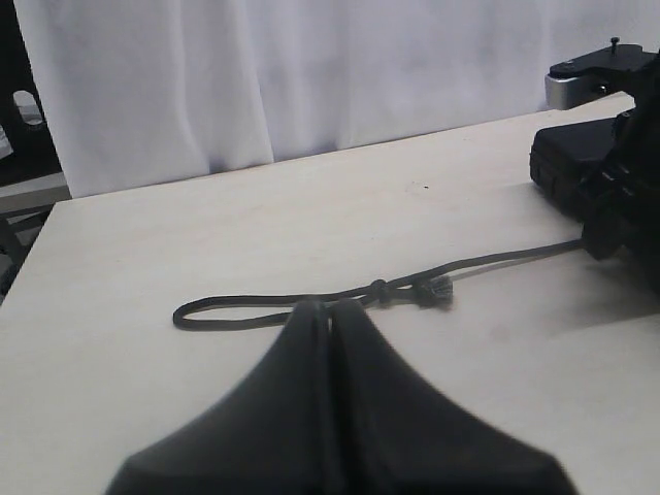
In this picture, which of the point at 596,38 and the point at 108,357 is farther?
the point at 596,38

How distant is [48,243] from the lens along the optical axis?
1.757ft

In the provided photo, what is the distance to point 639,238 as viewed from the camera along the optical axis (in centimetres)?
37.7

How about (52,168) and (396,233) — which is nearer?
(396,233)

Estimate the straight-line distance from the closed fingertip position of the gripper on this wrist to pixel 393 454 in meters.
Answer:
0.06

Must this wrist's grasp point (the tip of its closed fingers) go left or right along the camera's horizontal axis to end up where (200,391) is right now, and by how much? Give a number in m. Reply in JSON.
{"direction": "left", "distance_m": 0.088}

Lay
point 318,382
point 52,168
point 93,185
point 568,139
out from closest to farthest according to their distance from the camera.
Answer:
point 318,382, point 568,139, point 93,185, point 52,168

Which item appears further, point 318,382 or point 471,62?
point 471,62

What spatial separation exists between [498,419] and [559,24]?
57.7cm

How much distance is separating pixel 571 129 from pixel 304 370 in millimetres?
498

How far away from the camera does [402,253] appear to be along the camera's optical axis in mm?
461

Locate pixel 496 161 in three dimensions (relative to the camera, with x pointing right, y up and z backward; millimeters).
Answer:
(201, 75, -607)

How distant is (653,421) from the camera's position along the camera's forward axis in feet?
0.97

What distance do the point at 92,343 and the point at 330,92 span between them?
0.40 meters

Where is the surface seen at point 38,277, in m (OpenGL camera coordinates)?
(-0.272, -0.050, -0.482)

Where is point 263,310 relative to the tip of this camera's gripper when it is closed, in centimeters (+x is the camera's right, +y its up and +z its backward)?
(-5.4, -3.8, -29.1)

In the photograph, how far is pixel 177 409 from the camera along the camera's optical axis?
33.4cm

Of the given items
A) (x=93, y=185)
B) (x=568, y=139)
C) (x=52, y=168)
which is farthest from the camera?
(x=52, y=168)

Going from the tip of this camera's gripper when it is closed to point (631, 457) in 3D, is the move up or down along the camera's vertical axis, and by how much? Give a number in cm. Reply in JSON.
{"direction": "down", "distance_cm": 9.4}

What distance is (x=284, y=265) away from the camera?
462 mm

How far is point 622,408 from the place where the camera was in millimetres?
304

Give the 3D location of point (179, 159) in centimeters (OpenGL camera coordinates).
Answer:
(-18.3, 8.0, -62.7)

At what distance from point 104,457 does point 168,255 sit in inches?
8.56

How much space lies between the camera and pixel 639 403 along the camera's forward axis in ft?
1.00

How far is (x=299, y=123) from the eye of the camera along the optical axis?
2.108 feet

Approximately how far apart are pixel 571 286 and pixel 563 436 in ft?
0.47

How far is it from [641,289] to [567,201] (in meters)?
0.11
